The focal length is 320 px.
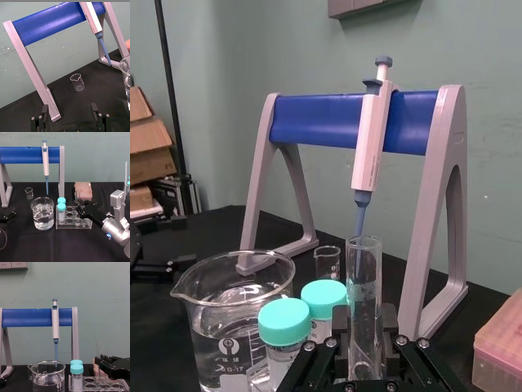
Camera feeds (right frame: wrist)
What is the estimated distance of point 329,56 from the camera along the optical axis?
0.93 metres

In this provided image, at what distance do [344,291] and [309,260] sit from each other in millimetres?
334

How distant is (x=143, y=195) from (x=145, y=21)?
955 millimetres

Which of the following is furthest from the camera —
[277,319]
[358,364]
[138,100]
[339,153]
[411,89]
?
[138,100]

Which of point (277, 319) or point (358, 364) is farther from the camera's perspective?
point (277, 319)

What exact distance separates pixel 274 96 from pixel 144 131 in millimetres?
1468

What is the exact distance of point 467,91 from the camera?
0.68 metres

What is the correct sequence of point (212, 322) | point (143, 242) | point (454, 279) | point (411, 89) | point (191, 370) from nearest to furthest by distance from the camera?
point (212, 322)
point (191, 370)
point (454, 279)
point (143, 242)
point (411, 89)

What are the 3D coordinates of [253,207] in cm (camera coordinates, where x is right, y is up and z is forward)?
(-10.9, -1.7, 49.7)

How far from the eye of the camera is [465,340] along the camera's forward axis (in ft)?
1.13

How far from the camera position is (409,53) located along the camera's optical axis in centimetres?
75.4

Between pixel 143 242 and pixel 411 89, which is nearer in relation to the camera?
pixel 143 242

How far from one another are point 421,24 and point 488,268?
0.58m

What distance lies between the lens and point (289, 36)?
1026 mm

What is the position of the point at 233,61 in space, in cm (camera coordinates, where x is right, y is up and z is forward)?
(-35.4, 52.1, 127.0)

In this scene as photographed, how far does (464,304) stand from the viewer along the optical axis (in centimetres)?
41.3

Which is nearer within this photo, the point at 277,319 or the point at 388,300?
the point at 277,319

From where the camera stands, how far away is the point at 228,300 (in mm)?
297

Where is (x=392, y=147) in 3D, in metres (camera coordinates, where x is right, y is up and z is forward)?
(0.074, 0.054, 0.353)

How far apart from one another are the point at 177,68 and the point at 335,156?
1.12 m

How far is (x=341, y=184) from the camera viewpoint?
998mm

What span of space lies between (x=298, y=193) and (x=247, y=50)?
2.792 feet

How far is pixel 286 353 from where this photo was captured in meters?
0.20
